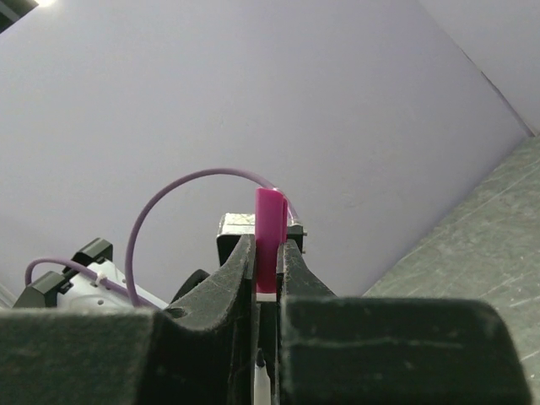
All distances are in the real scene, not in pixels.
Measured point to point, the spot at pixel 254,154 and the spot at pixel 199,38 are 25.2 cm apart.
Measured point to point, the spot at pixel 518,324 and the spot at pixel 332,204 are 40.7 cm apart.
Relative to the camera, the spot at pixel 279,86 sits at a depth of 73.5 cm.
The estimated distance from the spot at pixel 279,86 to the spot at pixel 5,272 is 67.1 cm.
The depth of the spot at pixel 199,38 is 72.6 cm.
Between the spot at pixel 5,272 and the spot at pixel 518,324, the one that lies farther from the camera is the spot at pixel 5,272.
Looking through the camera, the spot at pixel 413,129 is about 74.7 cm away.
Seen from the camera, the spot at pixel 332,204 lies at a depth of 75.6 cm.
